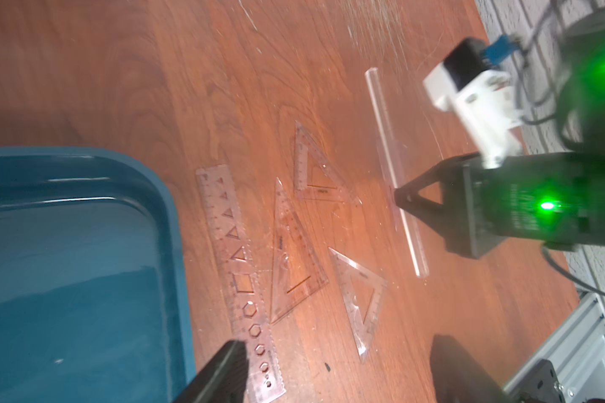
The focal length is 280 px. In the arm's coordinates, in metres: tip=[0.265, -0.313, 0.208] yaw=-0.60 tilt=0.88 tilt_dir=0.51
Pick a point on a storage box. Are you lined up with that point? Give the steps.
Storage box: at (171, 232)
Where the gripper would land if it went straight down: (242, 298)
Error right in the image: about -0.062 m
Error up in the image: about 0.046 m
Image right, in the arm's axes = (cos(yaw), sin(yaw)) = (cos(-0.60), sin(-0.60)) = (0.825, -0.565)
Image up, in the arm's axes = (-sin(yaw), cos(yaw)) = (0.565, 0.825)
Move = error right * image right + error up * image up = -0.062 * (0.825, -0.565) + 0.046 * (0.565, 0.825) = (-0.025, 0.073) m
Goal = tip + move = (0.265, -0.313) + (-0.025, 0.073) = (0.240, -0.240) m
Distance to move = sqrt((-0.025)^2 + 0.073^2) = 0.077 m
Lined up (within 0.02 m)? 0.077 >= 0.02, so no
